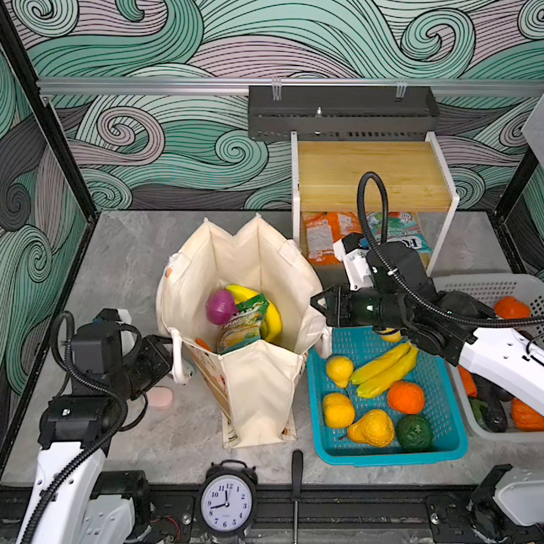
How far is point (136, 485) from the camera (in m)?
0.662
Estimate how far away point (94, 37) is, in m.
0.898
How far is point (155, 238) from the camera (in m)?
1.183
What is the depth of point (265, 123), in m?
0.896
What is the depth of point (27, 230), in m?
0.979
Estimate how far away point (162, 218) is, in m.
1.233
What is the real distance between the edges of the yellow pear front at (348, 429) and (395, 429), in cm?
8.6
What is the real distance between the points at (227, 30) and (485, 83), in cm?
58.3
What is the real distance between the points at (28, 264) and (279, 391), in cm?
65.8
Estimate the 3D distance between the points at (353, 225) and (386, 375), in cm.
32.2
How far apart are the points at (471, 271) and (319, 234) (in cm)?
45.0
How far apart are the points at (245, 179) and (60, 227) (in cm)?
50.0
